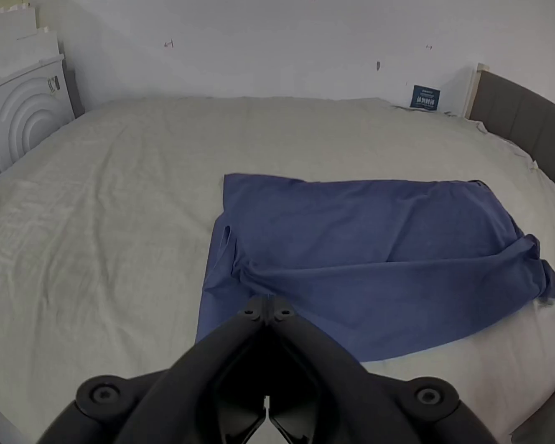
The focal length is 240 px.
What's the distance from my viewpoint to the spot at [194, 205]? 38.0 cm from the camera.
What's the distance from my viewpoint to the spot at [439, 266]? 29.9 cm from the camera.
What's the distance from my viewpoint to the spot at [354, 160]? 50.5 cm from the camera.
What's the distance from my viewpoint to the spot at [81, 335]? 20.4 cm from the camera.
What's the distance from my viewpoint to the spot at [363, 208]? 38.2 cm from the camera.
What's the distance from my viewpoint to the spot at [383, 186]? 42.0 cm from the camera.
